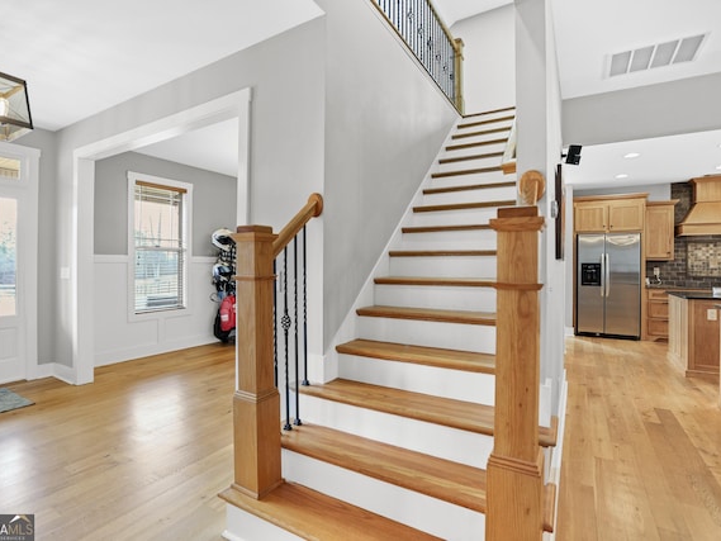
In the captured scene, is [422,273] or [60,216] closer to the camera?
[422,273]

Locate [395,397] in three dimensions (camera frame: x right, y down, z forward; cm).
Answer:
(18, 66, 205)

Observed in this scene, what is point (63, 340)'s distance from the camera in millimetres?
4205

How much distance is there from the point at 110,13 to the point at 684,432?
15.7 ft

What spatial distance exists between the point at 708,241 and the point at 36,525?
8.82 metres

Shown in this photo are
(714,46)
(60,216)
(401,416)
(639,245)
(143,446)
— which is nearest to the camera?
(401,416)

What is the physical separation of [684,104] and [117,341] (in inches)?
263

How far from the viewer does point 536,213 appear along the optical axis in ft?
4.17

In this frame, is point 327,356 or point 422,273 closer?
point 327,356

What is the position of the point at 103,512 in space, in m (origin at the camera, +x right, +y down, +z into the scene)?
(-1.30, 1.22, 1.99)

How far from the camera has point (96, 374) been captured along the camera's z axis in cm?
439

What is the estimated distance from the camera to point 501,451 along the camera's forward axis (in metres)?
1.32

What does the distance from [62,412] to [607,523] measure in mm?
3949

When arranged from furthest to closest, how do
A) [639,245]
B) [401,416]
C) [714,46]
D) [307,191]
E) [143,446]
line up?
[639,245], [714,46], [143,446], [307,191], [401,416]

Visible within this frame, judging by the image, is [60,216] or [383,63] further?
[60,216]

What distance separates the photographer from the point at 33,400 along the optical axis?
11.7ft

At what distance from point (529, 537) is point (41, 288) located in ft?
16.4

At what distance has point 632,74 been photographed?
3665mm

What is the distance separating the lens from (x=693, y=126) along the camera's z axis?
3.78 m

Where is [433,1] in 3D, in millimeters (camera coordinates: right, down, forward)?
(1128, -4128, 6080)

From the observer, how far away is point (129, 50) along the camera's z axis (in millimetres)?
2562

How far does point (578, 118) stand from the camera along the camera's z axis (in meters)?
4.17

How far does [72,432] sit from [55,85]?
2666 mm
